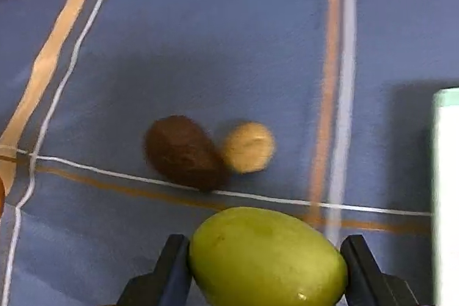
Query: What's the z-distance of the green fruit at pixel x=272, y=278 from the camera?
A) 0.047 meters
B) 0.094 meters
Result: B) 0.094 meters
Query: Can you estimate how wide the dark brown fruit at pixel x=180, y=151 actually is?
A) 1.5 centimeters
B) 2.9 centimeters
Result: B) 2.9 centimeters
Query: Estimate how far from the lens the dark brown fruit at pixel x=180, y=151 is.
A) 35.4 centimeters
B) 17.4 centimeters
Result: B) 17.4 centimeters
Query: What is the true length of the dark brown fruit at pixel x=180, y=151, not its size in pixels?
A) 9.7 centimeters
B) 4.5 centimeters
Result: B) 4.5 centimeters
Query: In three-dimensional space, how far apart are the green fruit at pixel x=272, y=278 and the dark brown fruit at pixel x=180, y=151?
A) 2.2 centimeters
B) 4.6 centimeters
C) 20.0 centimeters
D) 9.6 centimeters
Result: D) 9.6 centimeters
